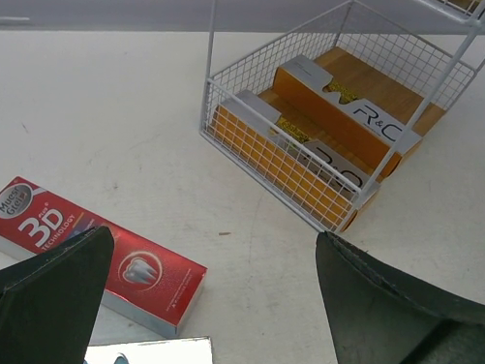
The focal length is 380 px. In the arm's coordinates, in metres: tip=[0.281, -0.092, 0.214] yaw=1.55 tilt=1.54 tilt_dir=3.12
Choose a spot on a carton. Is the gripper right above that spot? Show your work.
Carton: pixel (153, 288)
Where the gripper would land: (188, 351)
Gap right in the picture ≈ -0.031 m
Gap up in the picture ≈ 0.046 m
Picture right, in the arm's axes = (cos(yaw), sin(yaw)) = (cos(1.55), sin(1.55)) = (0.021, 1.000)
Picture up, in the arm's axes = (-sin(yaw), cos(yaw)) = (-1.000, 0.021)
Move = gap right * picture right + gap up * picture up = -0.031 * (0.021, 1.000) + 0.046 * (-1.000, 0.021) = (-0.047, -0.030) m
Target = tip + move = (0.281, -0.092) + (-0.047, -0.030) = (0.234, -0.122) m
Length of the move = sqrt((-0.047)^2 + (-0.030)^2) = 0.056 m
Lined up (within 0.02 m)? 0.056 >= 0.02, so no
